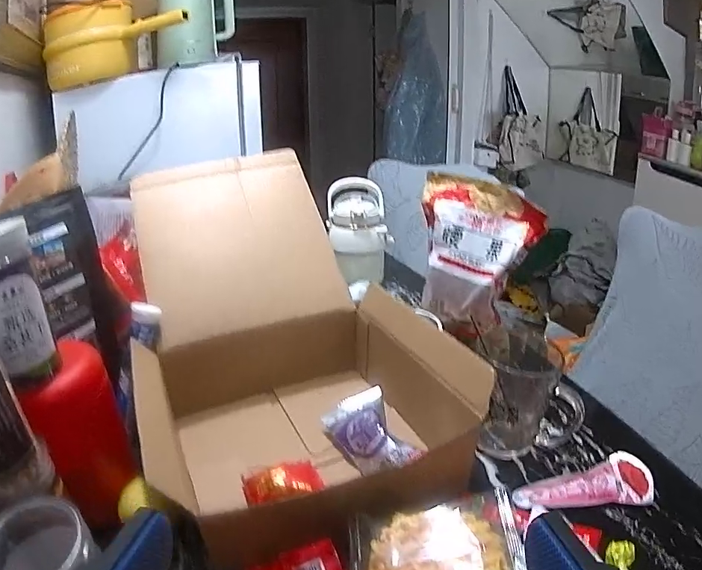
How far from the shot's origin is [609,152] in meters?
2.384

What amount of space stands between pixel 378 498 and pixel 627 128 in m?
2.918

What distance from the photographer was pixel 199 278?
498mm

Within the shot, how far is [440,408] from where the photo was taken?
0.405 metres

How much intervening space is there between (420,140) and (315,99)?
1923 mm

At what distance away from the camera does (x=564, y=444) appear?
43.8 cm

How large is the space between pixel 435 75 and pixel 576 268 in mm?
1182

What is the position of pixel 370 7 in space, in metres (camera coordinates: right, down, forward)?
(0.145, -2.098, 2.977)

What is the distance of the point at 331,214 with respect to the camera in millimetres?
784

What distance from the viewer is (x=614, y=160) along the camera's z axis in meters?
2.470

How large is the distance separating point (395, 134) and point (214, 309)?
2.057m

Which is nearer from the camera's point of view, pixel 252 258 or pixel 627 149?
pixel 252 258

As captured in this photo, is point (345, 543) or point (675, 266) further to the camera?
point (675, 266)

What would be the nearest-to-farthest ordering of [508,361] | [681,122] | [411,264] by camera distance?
[508,361], [411,264], [681,122]

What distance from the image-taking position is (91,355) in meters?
0.327

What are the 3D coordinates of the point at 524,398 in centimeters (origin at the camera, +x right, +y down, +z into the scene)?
(15.7, 9.7, 38.3)

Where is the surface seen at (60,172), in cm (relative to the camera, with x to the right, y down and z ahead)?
(-28.5, -12.8, 38.5)

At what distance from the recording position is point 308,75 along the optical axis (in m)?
3.752

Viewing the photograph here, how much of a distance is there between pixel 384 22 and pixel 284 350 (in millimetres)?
3119

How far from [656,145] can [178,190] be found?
180.4 centimetres

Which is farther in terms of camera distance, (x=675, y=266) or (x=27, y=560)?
(x=675, y=266)

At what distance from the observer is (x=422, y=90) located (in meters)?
2.212

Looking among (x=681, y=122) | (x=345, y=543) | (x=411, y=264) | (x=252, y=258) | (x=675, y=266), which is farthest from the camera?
(x=681, y=122)
